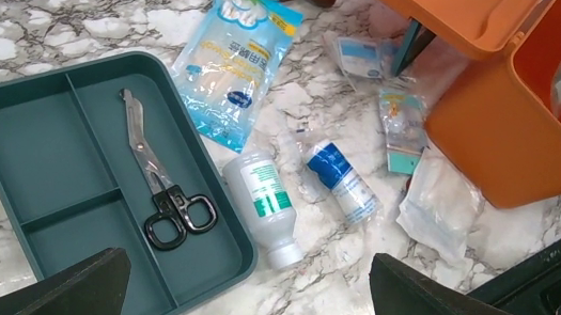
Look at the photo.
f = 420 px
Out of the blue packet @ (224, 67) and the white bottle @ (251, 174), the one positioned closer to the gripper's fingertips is the white bottle.
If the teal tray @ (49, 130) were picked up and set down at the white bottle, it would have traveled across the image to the right.
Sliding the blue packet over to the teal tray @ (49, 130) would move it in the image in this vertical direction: down.
